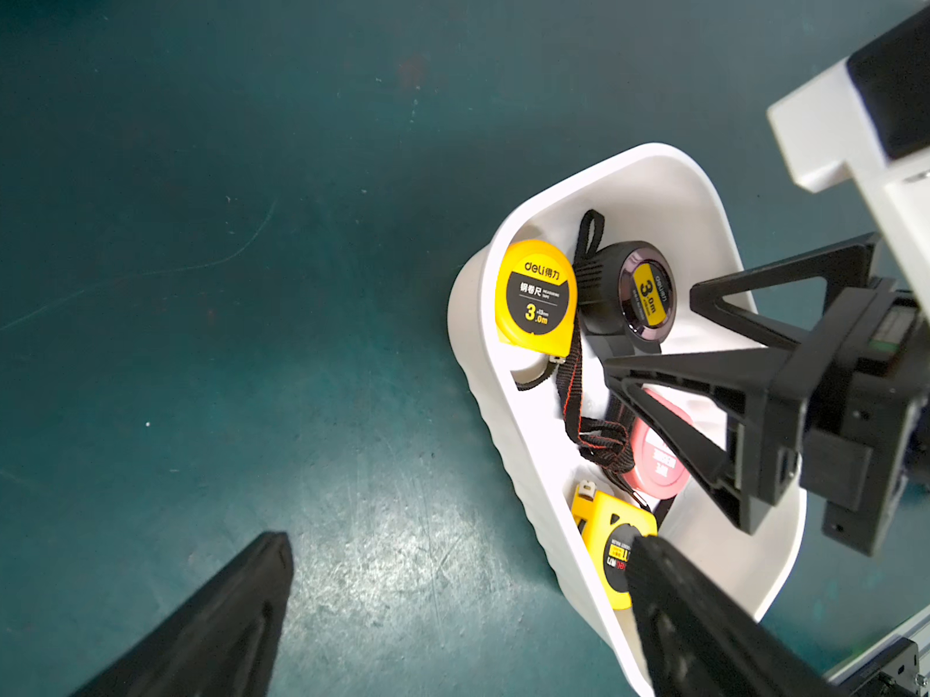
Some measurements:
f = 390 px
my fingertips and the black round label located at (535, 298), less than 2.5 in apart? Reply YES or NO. NO.
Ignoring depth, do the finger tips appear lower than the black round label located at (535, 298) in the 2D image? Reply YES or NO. YES.
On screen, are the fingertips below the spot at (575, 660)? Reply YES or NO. NO.
